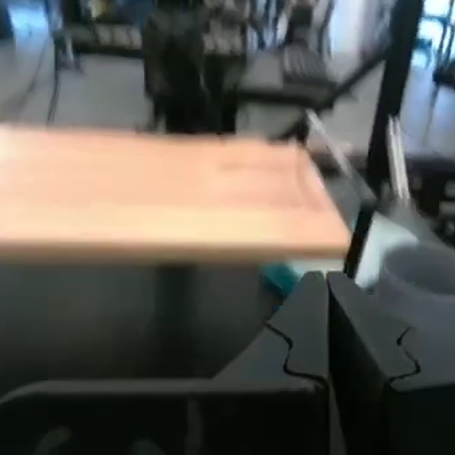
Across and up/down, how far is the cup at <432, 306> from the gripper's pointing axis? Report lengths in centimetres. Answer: right: 10.6, down: 12.8
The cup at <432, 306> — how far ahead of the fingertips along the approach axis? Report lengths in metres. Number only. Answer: 0.205
